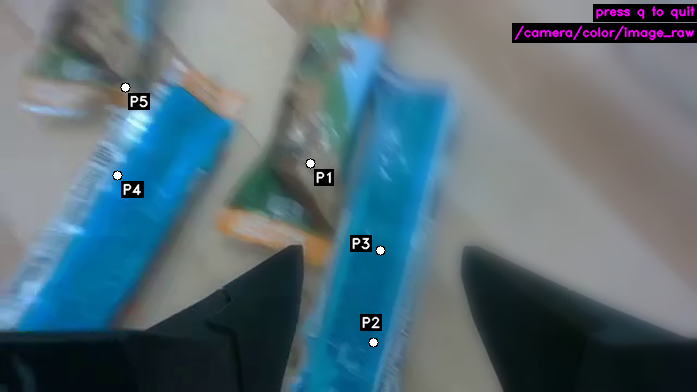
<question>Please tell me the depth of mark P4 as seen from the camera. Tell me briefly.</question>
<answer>Roughly 4.8 inches from the viewpoint.</answer>
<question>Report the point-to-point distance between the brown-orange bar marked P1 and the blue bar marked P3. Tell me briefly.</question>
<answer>Around 1.5 inches, point to point.</answer>
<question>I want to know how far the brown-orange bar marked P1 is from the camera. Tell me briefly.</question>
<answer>It's about 5.0 inches away.</answer>
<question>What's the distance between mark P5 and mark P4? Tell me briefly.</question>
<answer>It comes to 1.6 inches.</answer>
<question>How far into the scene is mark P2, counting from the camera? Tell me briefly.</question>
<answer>Around 4.7 inches.</answer>
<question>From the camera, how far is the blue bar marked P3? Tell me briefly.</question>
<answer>It's 4.9 inches away.</answer>
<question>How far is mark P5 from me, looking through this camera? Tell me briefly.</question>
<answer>5.5 inches from the camera.</answer>
